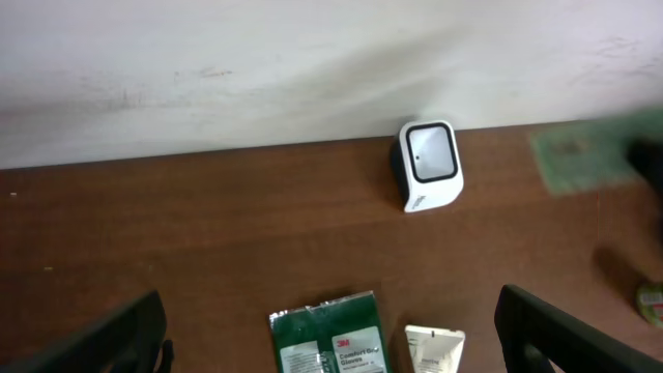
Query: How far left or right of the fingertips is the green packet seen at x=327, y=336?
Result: 0.8 cm left
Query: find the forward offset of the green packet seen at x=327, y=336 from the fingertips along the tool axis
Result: 23.6 cm
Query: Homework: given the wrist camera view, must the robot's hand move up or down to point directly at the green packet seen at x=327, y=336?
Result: Down
